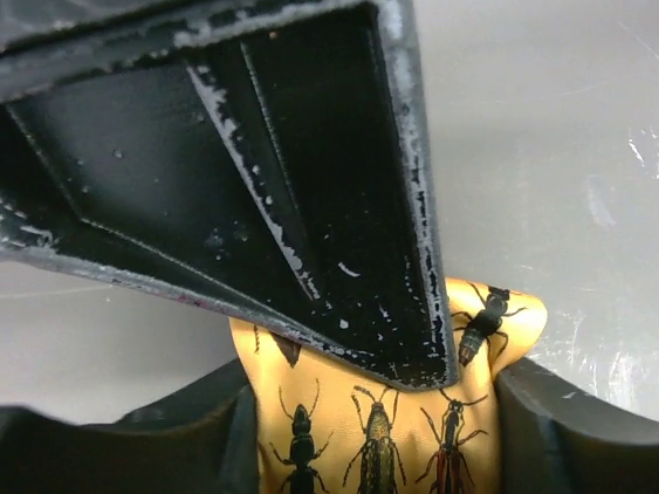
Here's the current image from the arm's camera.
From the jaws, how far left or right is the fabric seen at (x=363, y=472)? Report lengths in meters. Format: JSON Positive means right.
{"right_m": -0.004}
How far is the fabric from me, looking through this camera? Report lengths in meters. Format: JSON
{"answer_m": 0.096}
